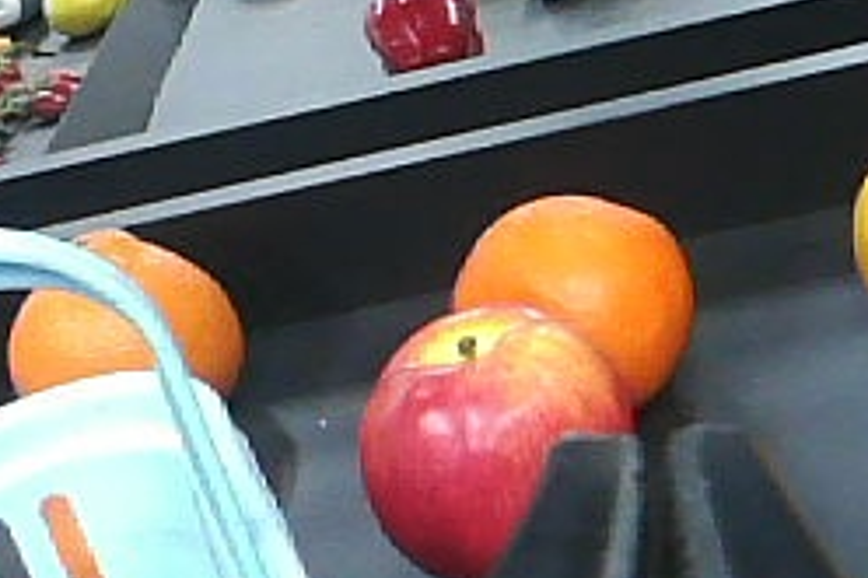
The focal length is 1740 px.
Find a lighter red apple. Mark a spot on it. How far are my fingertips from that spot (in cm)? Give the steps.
Where the fingertips would meet: pixel (642, 568), depth ≈ 12.0 cm
Lighter red apple: pixel (488, 383), depth ≈ 58.9 cm
Forward = object depth - fingertip depth = 58.9 - 12.0 = 46.9 cm
Right of the fingertips ≈ -5.2 cm
Down from the fingertips ≈ 5.5 cm
Distance = √(forward² + right² + down²) = √(46.9² + (-5.2)² + 5.5²) = 47.5 cm
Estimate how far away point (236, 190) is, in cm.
85.7
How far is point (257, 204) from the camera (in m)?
0.845
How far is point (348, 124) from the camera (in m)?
0.944
